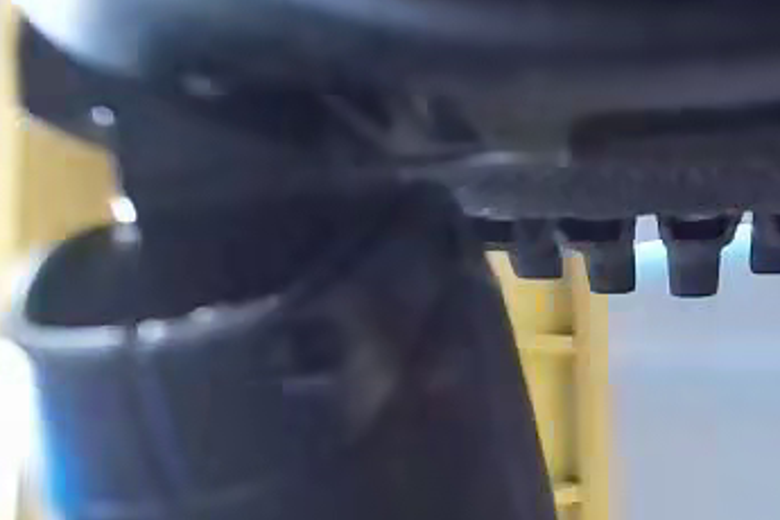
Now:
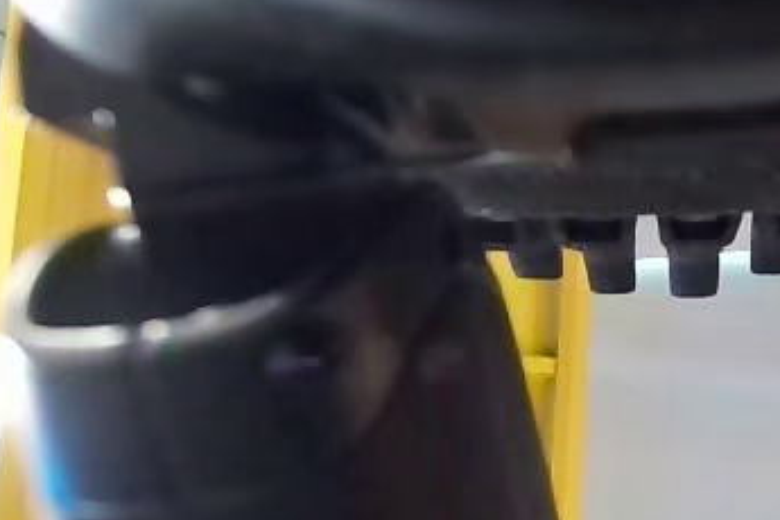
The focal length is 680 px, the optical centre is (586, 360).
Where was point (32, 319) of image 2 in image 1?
on the gripper
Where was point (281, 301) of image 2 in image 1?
on the gripper
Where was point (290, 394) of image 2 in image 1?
on the gripper
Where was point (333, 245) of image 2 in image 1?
on the gripper
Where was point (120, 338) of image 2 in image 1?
on the gripper
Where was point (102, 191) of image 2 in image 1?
hidden
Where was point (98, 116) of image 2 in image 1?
on the gripper
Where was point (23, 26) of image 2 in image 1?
on the gripper
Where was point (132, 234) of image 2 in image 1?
on the gripper
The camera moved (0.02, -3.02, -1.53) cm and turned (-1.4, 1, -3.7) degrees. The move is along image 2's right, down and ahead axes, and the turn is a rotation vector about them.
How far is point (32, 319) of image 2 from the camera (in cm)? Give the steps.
Same point in image 1: it moves with the camera, so can't triangulate
Estimated depth ≈ 4.4 cm
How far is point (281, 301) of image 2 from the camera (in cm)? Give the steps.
Same point in image 1: it moves with the camera, so can't triangulate
Estimated depth ≈ 4.7 cm
